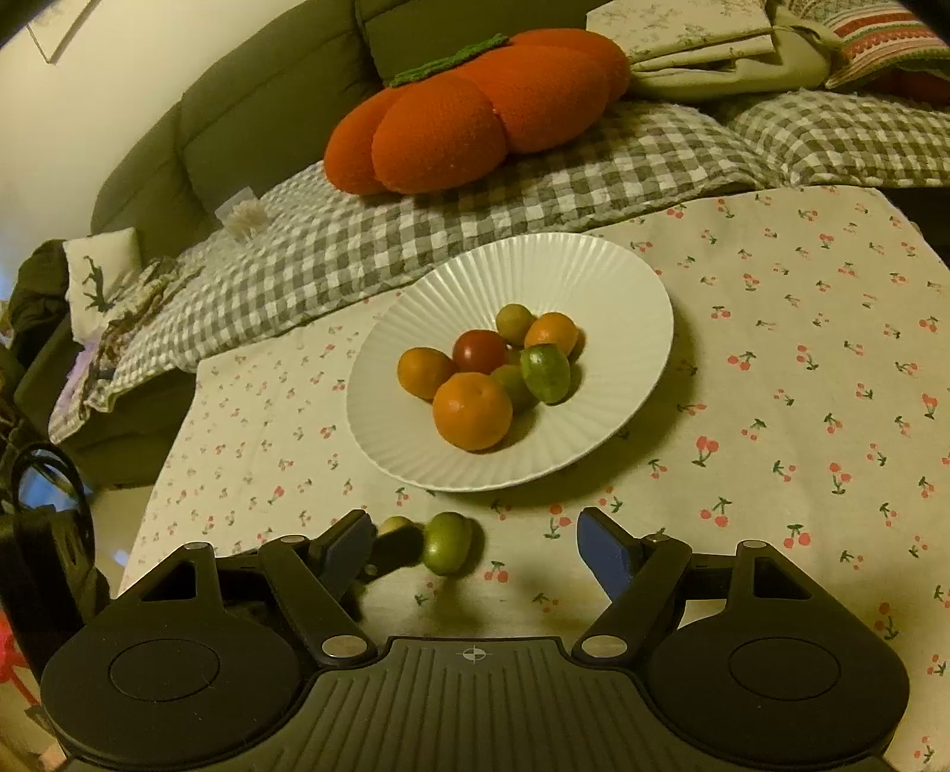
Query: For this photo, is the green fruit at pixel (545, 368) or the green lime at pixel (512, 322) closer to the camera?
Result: The green fruit, by the look of it.
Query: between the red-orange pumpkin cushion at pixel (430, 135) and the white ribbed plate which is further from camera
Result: It would be the red-orange pumpkin cushion.
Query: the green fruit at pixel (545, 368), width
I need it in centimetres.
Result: Something like 2.6 centimetres.
